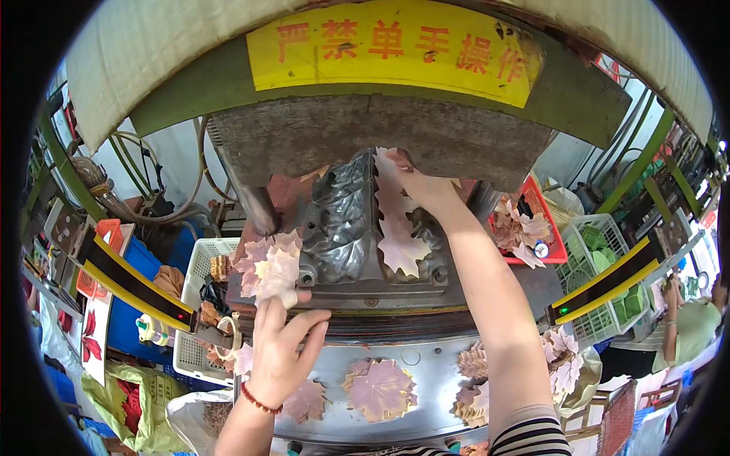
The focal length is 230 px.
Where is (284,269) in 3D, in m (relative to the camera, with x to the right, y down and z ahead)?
(-0.148, 0.057, 0.347)

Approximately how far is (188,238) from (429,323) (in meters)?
1.136

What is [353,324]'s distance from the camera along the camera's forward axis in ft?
1.171

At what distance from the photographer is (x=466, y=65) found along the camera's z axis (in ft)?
0.232

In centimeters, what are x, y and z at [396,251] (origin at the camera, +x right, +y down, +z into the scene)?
(2.4, 2.4, 30.8)

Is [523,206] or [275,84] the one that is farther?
[523,206]

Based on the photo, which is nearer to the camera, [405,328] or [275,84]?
[275,84]

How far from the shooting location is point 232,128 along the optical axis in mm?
102

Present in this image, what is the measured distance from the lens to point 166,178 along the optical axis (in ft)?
2.826

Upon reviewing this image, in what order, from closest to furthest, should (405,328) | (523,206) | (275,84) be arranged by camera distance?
1. (275,84)
2. (405,328)
3. (523,206)

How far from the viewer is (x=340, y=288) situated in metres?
0.305

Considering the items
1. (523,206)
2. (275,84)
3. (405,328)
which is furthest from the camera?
(523,206)

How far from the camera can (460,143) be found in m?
0.122

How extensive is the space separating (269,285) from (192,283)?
1.803ft

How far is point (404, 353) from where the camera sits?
38.4 cm

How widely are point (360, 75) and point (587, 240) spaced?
0.958m

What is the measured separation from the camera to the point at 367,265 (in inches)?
11.22

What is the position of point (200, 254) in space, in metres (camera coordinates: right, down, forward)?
(-0.639, 0.076, 0.660)

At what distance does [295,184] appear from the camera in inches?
17.78

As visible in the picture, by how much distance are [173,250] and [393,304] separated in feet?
3.621

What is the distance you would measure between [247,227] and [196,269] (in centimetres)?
49.3

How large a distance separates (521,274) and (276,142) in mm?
560
